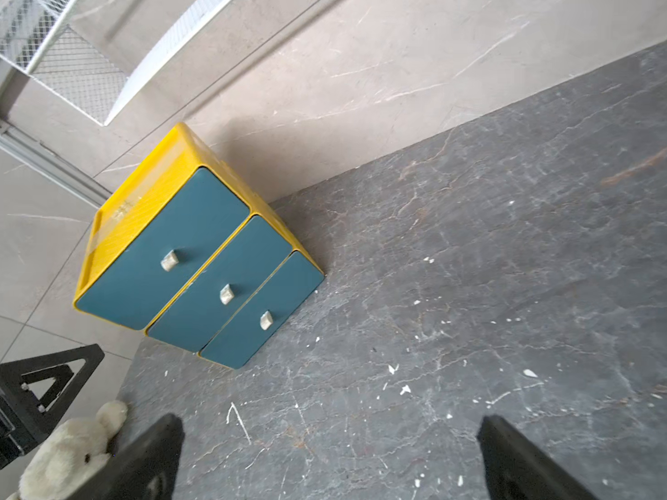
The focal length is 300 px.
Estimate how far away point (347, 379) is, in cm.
34.9
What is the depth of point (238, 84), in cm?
47.2
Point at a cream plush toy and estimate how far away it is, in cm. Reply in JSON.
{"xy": [72, 454], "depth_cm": 44.5}
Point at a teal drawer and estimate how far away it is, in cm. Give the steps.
Pixel: (256, 250)
Opposite edges: (170, 344), (275, 231)
Apparent span = sqrt((275 - 170)^2 + (344 - 231)^2) = 154 px
Real span: about 17.4 cm
Depth = focal length * real span / apparent span = 300 * 17.4 / 154 = 33.9 cm
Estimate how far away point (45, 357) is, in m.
0.26
